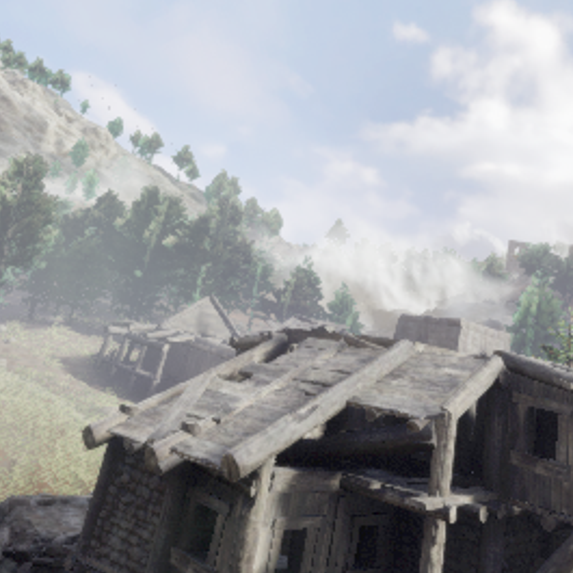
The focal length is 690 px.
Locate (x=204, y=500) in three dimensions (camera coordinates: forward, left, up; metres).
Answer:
(14.81, 1.61, -4.26)

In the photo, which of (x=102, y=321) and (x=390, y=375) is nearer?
(x=390, y=375)

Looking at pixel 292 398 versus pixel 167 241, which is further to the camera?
pixel 167 241

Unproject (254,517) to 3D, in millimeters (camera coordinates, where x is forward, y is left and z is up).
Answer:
(13908, 565, -4334)

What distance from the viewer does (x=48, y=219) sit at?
48.7 meters

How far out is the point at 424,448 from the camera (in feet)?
46.8

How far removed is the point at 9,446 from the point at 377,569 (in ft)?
60.0

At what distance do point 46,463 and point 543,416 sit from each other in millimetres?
20724

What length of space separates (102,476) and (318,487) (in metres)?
5.37

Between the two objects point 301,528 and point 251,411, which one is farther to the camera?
point 251,411

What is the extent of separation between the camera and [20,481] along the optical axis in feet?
94.4

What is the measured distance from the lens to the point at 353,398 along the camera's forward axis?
15489mm

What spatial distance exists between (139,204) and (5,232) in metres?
31.2

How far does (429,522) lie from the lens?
45.8 ft

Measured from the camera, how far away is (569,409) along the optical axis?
575 inches

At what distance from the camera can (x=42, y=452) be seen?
2999 cm

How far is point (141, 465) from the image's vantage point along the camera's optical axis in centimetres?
1649

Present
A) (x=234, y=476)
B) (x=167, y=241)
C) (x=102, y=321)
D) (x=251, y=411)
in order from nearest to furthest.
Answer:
(x=234, y=476) → (x=251, y=411) → (x=167, y=241) → (x=102, y=321)

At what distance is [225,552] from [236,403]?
334 centimetres

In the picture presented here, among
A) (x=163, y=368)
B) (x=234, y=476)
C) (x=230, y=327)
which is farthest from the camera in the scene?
(x=230, y=327)

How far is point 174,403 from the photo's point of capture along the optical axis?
17.5 metres

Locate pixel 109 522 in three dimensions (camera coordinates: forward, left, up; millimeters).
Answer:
(16723, 3952, -5238)

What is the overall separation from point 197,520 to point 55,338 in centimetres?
4947
